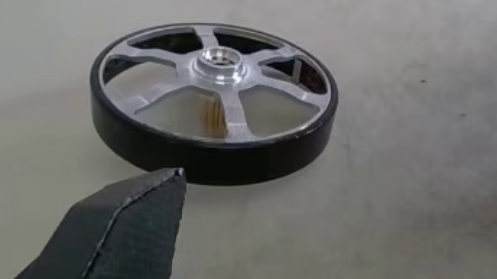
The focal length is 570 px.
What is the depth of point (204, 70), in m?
0.182
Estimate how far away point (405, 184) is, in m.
0.185
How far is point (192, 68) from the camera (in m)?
0.184
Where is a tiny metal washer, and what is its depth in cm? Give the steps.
Pixel: (218, 61)
Endpoints: (91, 104), (335, 104)
Apparent size = 335 - 91 = 244 px
True size ≈ 7.5 cm
Distance from the camera = focal length · true size / apparent size = 570 · 7.5 / 244 = 17.5 cm
